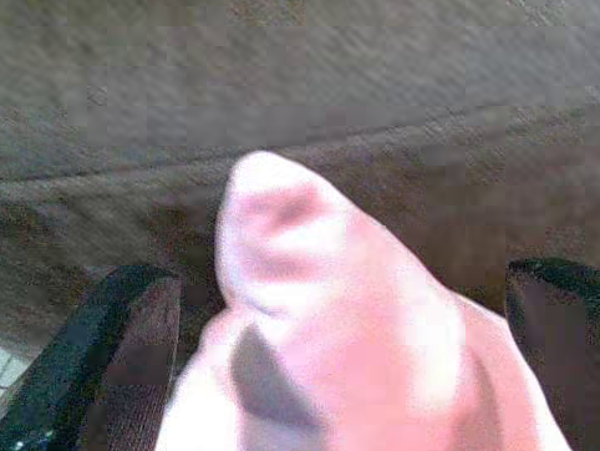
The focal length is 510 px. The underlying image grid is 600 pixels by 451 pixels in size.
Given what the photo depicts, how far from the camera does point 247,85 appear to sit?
11.5 centimetres

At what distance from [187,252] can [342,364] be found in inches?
2.23

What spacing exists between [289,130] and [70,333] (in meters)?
0.067

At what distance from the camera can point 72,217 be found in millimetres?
140

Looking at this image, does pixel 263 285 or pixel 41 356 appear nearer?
pixel 41 356

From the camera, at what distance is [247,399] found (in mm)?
129

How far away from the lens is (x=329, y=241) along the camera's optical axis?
12.2cm

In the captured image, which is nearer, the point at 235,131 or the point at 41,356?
the point at 41,356

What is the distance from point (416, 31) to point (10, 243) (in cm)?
13.1

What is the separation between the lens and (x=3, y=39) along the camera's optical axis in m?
0.123

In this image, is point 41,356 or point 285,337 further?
point 285,337

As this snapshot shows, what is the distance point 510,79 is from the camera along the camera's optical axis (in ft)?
0.368

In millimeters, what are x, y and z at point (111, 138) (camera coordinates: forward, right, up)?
(123, -46, 21)

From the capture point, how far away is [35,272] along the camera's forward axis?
164mm

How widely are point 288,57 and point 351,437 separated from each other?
92 mm

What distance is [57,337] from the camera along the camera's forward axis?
7.0cm

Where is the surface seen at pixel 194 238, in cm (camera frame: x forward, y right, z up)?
(14.3, -3.0, -0.4)

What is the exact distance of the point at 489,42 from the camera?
0.110m

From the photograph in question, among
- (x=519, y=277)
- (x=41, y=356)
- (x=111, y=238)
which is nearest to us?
(x=41, y=356)

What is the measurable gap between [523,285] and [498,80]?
1.83 inches

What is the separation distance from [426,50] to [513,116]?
2.6 cm

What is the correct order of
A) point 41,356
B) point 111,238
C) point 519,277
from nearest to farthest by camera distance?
point 41,356 < point 519,277 < point 111,238

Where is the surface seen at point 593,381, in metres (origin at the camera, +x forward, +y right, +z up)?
(0.074, 0.045, -0.024)
